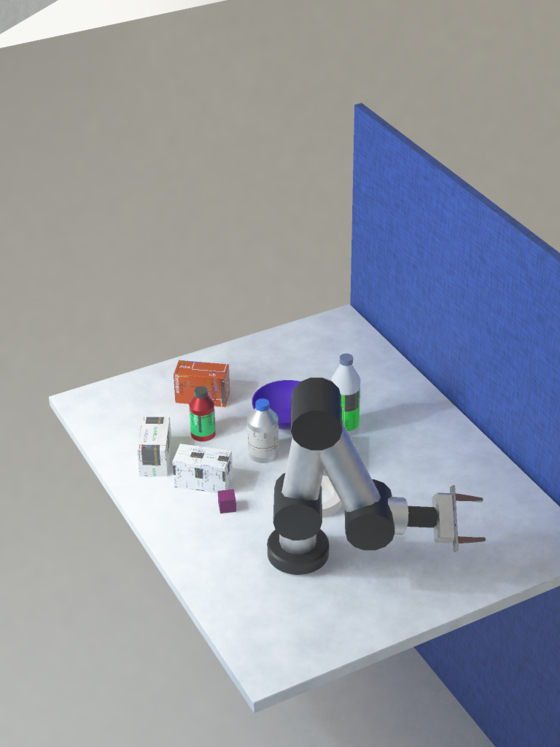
1. distance camera the cube at 227,501
In m, please. Answer in a sentence.
Measured from the camera, the cube at 227,501 is 3.09 metres away.
2. Does the box at 154,446 fall at a range of less than 2 metres from the camera? Yes or no?
No.
3. Estimate the distance from the camera to the spot at pixel 555,600. In m, please. Answer in a sentence.
The range from the camera to the spot at pixel 555,600 is 3.27 metres.
4. What is the distance between the camera and the spot at pixel 535,79, in m? Answer in a sentence.
Measured from the camera, the spot at pixel 535,79 is 7.01 metres away.
5. Would you say the spot at pixel 200,421 or the spot at pixel 424,732 is farther from the camera? Answer in a sentence.
Comparing how far the spot at pixel 200,421 and the spot at pixel 424,732 are from the camera, the farther is the spot at pixel 424,732.
6. How far off is the bottle at 202,416 from whoever took this picture, in m? Answer in a sentence.
The bottle at 202,416 appears at a camera distance of 3.27 metres.
7. So how far away from us is the spot at pixel 195,485 in this picture, in m? Answer in a sentence.
From the lens, the spot at pixel 195,485 is about 3.17 metres away.
